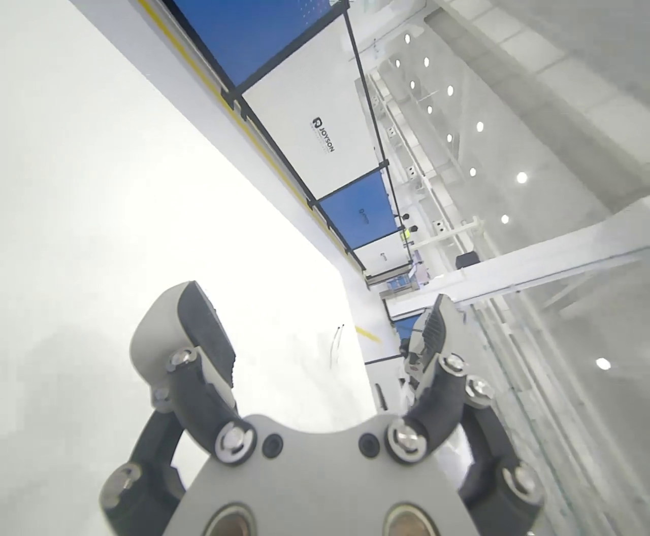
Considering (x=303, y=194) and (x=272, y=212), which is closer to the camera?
(x=272, y=212)

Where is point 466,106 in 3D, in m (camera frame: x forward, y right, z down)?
(3.879, 2.588, -2.818)

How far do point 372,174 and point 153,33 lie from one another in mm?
1593

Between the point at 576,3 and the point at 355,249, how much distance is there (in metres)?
3.454

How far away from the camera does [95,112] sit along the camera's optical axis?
8.80 inches

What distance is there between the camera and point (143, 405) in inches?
7.33

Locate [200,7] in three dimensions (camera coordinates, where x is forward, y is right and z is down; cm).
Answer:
(119.6, -60.9, -139.0)

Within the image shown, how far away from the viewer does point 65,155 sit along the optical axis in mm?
189

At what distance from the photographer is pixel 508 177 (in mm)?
3497

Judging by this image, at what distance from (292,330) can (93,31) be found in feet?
1.562

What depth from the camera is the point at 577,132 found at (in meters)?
2.564

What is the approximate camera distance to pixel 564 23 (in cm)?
252.0

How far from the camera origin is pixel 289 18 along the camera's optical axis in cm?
124.2

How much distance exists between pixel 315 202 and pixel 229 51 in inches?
43.63

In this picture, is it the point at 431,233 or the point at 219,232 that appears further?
the point at 431,233

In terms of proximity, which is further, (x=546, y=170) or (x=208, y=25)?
(x=546, y=170)

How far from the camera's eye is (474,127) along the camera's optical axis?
152.05 inches

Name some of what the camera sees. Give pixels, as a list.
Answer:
- zip tie [338,328]
